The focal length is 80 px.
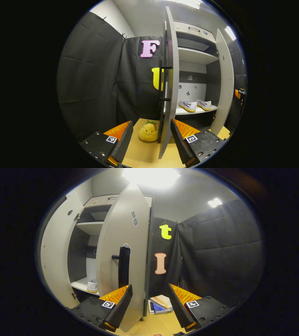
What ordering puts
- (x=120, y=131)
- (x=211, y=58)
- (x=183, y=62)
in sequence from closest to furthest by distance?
(x=120, y=131)
(x=211, y=58)
(x=183, y=62)

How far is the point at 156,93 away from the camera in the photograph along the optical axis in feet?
3.60

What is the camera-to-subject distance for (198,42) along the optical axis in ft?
1.68

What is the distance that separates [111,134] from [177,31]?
0.65m

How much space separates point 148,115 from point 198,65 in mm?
1021

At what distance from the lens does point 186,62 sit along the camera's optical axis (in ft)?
2.21

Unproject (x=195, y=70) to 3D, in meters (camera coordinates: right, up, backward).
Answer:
(0.454, 0.149, -0.676)

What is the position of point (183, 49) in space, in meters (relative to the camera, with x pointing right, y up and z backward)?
(0.210, 0.245, -0.420)

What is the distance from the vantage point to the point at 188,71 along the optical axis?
0.68m

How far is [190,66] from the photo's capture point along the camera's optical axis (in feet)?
2.21

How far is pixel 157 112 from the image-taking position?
1.10m

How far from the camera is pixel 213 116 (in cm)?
49.5

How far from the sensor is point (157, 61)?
108.6cm

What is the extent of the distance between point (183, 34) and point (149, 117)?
4.065 feet

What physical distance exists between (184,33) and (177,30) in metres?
0.07

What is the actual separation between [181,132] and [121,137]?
0.288 ft

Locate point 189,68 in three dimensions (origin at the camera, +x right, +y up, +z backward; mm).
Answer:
(381, 163, -677)

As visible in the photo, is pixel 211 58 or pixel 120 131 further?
pixel 211 58

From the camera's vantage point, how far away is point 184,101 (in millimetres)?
576

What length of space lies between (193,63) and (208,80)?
0.846 ft

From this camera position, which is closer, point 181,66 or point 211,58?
point 211,58

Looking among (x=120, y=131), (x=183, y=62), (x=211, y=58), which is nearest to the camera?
(x=120, y=131)
